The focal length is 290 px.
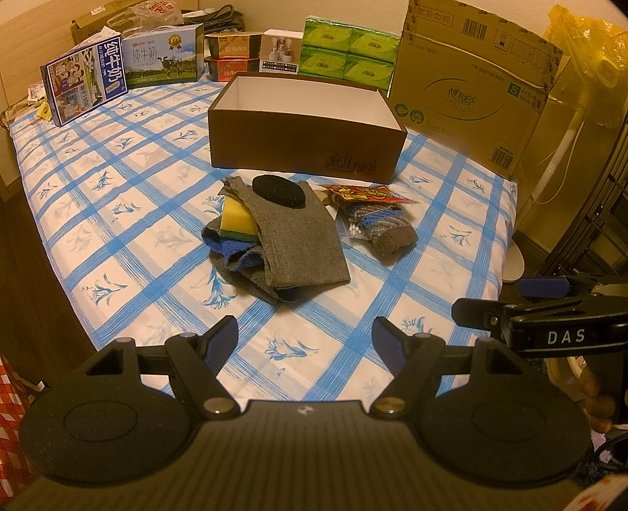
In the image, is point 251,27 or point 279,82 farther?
point 251,27

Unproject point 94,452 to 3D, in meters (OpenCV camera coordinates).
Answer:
(-0.042, 0.040, 0.035)

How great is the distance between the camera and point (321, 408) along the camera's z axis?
0.193ft

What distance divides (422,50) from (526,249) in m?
1.098

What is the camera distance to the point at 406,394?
0.208 ft

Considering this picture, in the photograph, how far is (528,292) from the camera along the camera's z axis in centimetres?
20.8

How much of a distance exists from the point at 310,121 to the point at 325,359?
355 millimetres

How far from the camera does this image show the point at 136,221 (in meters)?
0.406

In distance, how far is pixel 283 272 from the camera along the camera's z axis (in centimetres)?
30.8

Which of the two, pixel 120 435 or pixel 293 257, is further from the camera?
pixel 293 257

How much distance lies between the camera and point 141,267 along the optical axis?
1.165 ft

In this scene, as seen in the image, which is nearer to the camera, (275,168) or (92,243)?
(92,243)

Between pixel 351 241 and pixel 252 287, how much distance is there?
165mm

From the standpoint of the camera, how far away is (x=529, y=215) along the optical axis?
107.0 cm

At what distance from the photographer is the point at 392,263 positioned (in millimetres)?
412

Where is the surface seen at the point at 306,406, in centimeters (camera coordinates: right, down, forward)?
(0.0, 3.6, 5.9)

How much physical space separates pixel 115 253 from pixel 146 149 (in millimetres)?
291

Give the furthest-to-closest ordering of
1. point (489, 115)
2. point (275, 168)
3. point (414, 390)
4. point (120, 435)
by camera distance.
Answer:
1. point (489, 115)
2. point (275, 168)
3. point (414, 390)
4. point (120, 435)

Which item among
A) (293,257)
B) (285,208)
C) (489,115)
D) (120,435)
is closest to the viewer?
(120,435)

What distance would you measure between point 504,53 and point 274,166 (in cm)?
59.7

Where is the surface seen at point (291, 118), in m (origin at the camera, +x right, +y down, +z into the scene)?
(-0.022, -0.210, 0.438)

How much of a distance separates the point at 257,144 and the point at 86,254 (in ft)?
1.098

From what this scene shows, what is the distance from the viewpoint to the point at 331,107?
0.651 m
